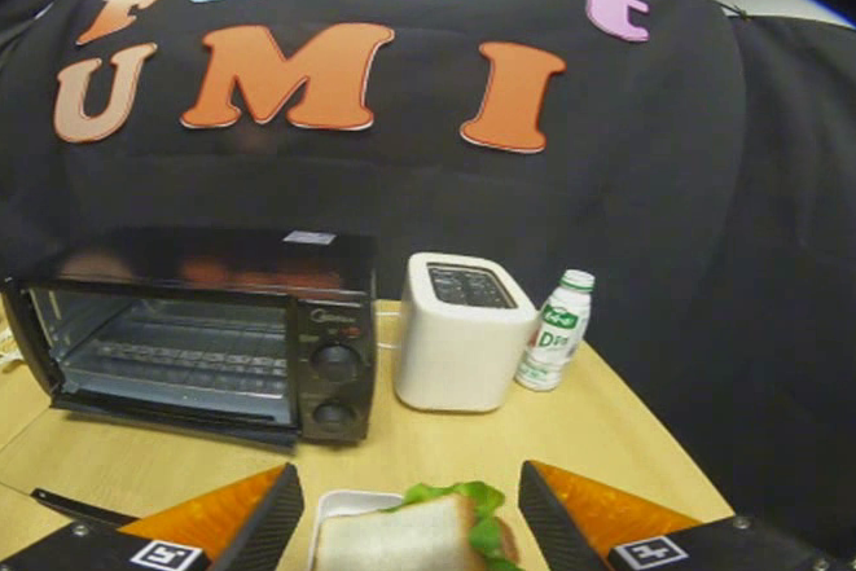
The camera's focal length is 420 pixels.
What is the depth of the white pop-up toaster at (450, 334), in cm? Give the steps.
Real size ≈ 12.9 cm
Edge pixels: (403, 328), (529, 344)
Size in the image = √((529 - 403)² + (344 - 328)²) = 127 px
Depth = focal length × real size / size in the image = 420 × 12.9 / 127 = 42.7 cm
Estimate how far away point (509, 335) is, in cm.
41.2
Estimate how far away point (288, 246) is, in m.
0.425
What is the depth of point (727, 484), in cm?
70.8
